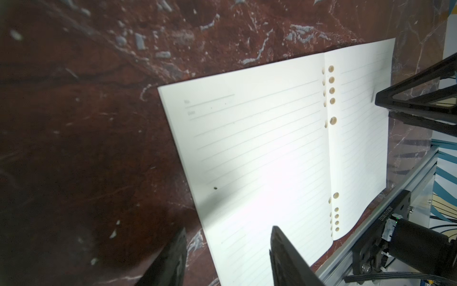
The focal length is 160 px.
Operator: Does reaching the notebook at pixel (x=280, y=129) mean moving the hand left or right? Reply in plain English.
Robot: For the notebook at pixel (x=280, y=129), it's right.
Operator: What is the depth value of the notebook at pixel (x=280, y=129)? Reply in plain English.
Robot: 13.8 centimeters.
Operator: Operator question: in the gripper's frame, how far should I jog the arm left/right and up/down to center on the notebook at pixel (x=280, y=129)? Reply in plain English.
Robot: You'd move 4.5 centimeters to the right and 3.5 centimeters up.
